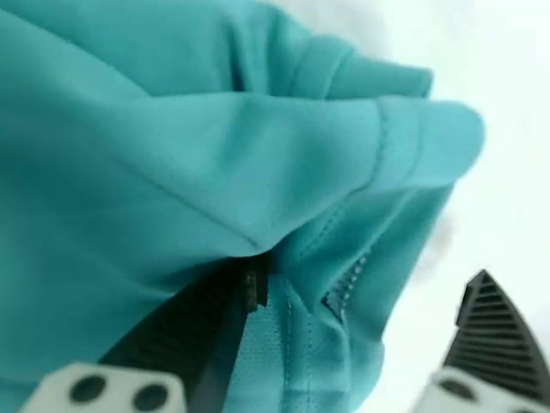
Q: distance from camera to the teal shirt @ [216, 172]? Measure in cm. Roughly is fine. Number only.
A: 10
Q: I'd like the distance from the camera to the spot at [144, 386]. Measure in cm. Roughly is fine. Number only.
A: 7
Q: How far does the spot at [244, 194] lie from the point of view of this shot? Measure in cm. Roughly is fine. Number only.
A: 10
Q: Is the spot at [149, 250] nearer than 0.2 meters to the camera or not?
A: Yes
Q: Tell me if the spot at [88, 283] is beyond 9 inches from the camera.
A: No
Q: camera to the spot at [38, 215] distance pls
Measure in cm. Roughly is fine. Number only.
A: 11
